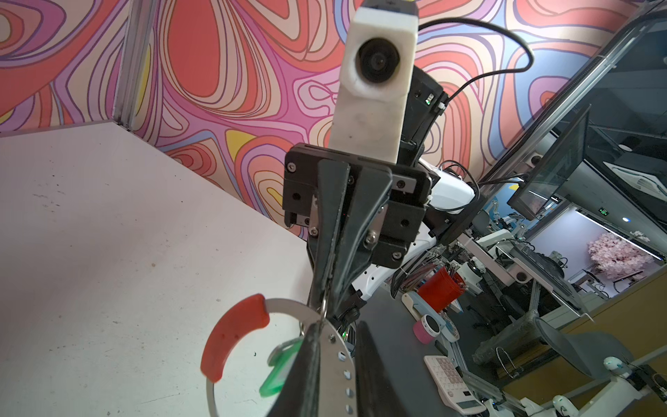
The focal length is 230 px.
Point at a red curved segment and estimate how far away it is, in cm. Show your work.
Pixel: (241, 323)
Opposite edges: (201, 370), (264, 298)
Apparent size = √((264 − 201)² + (370 − 298)²) = 96 px
Real size ≈ 4.8 cm
Distance = focal length × real size ÷ apparent size = 230 × 4.8 ÷ 96 = 11.5 cm
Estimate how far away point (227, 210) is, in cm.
67.5
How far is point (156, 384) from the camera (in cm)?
33.3
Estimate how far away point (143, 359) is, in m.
0.345
